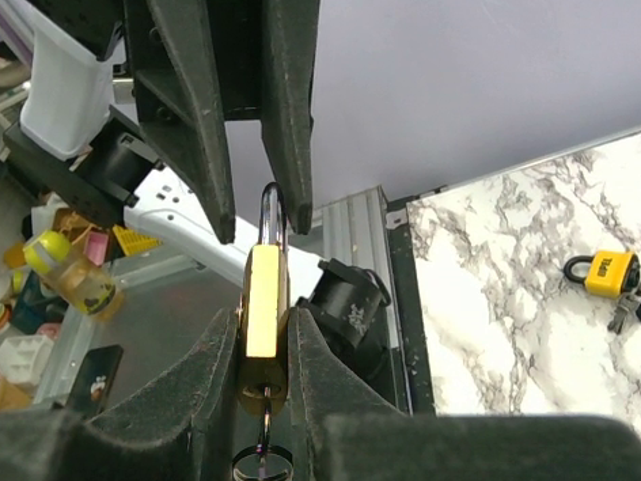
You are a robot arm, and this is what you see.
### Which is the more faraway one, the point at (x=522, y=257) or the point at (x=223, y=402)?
The point at (x=522, y=257)

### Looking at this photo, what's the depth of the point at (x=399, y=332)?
63 centimeters

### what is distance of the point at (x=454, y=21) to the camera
63 centimeters

